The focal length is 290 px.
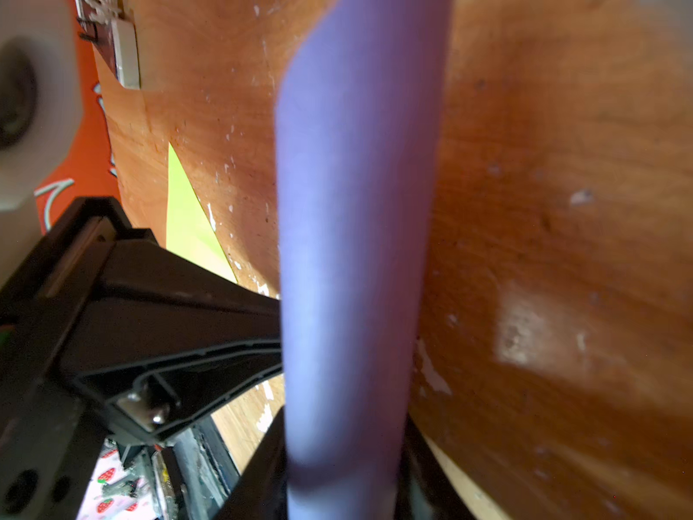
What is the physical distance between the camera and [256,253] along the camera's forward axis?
16.5cm

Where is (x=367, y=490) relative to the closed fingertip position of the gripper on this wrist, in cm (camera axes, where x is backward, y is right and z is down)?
(2.7, 0.6, 0.1)

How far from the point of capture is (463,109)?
0.226ft

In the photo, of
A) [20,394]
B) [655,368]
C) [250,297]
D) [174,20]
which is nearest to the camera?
[655,368]

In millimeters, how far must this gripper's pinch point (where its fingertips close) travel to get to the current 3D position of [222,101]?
160

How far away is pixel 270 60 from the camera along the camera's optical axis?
0.120 m

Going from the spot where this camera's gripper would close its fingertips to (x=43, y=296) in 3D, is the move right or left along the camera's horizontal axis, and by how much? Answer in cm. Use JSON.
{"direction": "left", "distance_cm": 9.9}

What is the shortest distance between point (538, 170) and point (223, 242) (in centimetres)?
18.8

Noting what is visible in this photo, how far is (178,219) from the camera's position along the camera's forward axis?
275mm

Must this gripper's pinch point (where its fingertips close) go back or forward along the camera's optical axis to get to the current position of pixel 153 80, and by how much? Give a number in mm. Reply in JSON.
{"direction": "forward", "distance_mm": 152}

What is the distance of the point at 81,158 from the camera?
535 mm

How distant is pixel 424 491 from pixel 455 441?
0.105ft

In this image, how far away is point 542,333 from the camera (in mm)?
67

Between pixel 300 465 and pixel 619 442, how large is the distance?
0.221ft

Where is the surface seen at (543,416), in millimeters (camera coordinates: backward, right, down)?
(-70, 46, 34)

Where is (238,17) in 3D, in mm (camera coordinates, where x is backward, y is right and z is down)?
(-131, -50, -105)

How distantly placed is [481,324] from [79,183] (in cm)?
73.6

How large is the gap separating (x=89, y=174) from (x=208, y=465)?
53.9cm

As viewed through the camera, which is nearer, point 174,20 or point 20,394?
point 20,394

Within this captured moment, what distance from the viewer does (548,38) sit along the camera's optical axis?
0.181 ft

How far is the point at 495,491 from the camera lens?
8.3cm

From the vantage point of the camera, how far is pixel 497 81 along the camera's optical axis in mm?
63

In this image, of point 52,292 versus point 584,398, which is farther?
point 52,292

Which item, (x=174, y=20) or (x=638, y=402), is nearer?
(x=638, y=402)

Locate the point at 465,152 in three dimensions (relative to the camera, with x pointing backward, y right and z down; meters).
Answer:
(-0.070, 0.029, -0.024)

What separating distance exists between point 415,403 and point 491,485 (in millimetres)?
27

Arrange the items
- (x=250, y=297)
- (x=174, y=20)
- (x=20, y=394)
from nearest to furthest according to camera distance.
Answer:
(x=20, y=394)
(x=250, y=297)
(x=174, y=20)
